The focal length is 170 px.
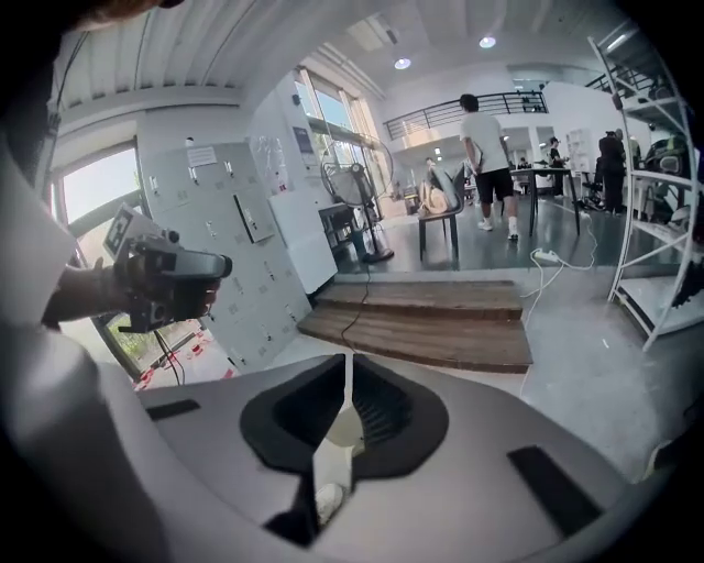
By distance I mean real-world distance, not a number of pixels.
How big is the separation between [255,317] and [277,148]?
5.537 ft

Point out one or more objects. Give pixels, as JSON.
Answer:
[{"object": "container", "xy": [336, 440]}]

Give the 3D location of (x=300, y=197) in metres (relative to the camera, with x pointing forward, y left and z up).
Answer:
(1.593, 0.522, 0.790)

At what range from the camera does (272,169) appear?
136.6 centimetres

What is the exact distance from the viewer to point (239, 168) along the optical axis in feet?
3.563

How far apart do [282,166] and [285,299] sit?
52.82 inches

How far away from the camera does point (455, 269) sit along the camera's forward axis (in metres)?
1.225

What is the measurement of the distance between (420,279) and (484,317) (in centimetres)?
61.9

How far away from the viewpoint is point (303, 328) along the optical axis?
1514 millimetres

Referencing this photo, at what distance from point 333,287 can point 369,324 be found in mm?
750

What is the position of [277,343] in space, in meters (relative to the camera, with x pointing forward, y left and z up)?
(1.396, 0.680, -0.647)

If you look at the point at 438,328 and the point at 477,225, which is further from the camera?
the point at 477,225

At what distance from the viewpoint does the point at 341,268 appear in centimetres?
205.9

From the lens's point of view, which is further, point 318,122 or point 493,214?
point 318,122

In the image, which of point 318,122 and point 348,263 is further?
point 318,122

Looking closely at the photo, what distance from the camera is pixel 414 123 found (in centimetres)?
428.5

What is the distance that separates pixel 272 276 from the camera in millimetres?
1392

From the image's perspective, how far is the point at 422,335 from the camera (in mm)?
1004
